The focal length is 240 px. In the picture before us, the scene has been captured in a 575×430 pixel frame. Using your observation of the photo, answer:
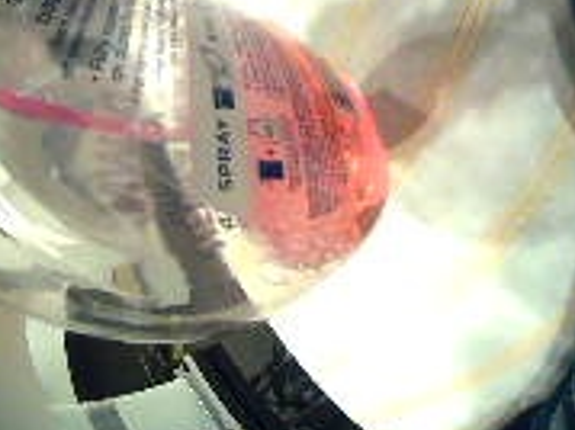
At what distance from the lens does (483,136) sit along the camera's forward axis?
96 millimetres

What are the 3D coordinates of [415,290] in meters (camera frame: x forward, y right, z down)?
(0.147, 0.079, 0.053)

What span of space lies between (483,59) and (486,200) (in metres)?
0.072

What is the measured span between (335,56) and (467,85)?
9.6cm

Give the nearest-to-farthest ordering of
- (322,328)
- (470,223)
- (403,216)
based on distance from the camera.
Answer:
(470,223), (403,216), (322,328)

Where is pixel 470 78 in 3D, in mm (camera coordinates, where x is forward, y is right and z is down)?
(90, 97, -60)

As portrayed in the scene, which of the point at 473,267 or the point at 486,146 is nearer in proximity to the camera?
the point at 486,146

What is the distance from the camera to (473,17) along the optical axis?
7.3 cm

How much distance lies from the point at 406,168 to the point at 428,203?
0.95 inches

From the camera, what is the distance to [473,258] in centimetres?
11.7

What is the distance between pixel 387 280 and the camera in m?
0.160

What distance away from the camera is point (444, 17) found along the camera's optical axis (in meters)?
0.084

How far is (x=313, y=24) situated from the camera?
15.0 centimetres

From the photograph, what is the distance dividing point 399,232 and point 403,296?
4.5 cm

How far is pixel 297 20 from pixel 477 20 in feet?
0.490

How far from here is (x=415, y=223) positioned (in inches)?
5.39

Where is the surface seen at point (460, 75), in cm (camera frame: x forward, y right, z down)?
(9.3, 9.3, -6.4)

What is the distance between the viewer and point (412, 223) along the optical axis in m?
0.138

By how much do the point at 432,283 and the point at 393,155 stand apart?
0.083 metres

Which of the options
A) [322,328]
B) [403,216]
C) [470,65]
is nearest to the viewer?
[470,65]

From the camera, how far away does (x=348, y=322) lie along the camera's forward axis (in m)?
0.193

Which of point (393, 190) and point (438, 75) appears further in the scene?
point (393, 190)
